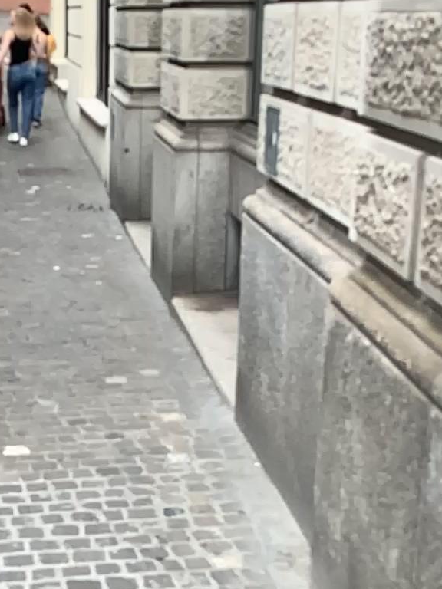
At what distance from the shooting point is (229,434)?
4.67 meters

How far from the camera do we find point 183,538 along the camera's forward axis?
368 centimetres

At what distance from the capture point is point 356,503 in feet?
9.84

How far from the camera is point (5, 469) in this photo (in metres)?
4.24

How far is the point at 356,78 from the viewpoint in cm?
319

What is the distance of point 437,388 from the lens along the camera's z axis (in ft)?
7.98

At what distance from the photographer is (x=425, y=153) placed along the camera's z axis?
2.57 meters
